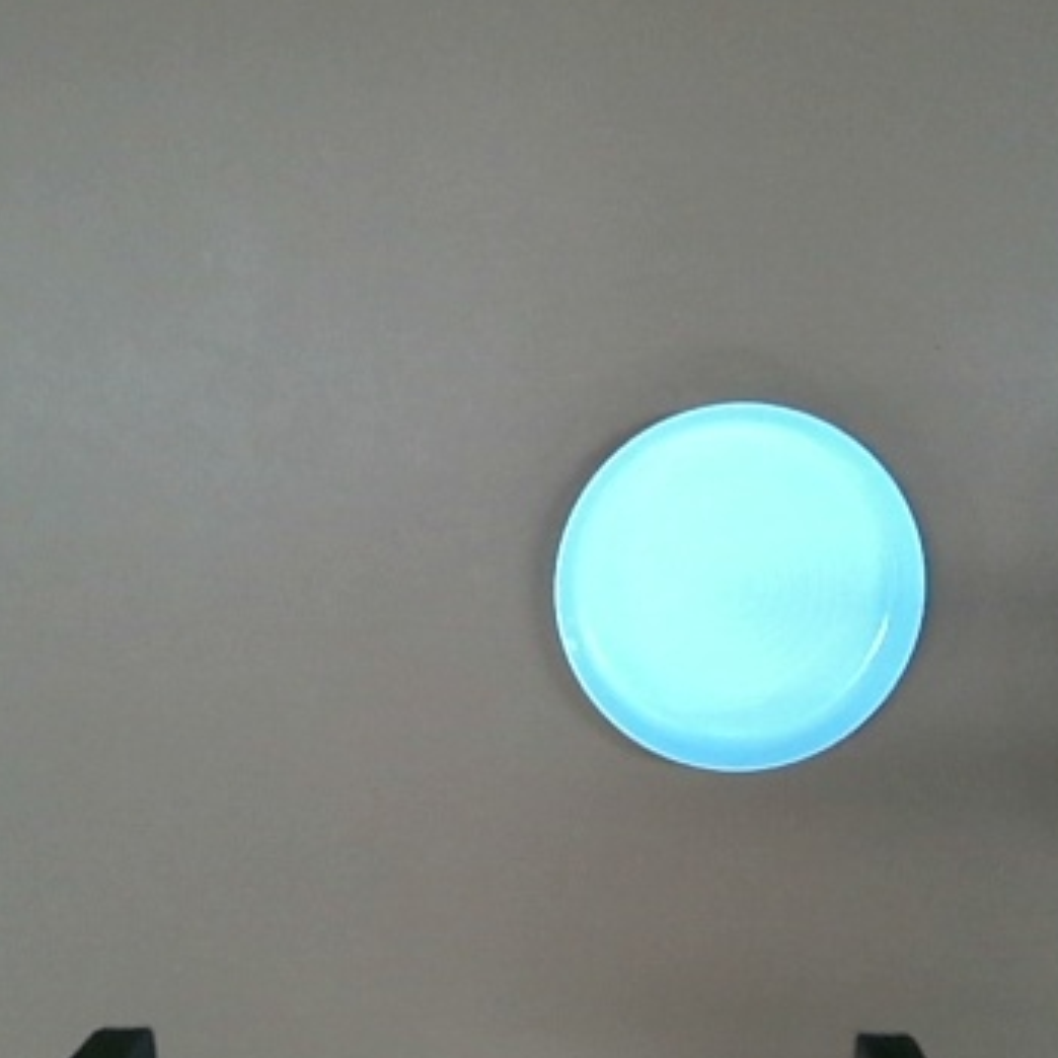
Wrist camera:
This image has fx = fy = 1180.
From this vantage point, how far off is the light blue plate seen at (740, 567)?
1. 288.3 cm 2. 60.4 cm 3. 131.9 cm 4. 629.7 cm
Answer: 2. 60.4 cm
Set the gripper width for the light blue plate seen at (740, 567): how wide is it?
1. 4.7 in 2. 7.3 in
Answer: 2. 7.3 in
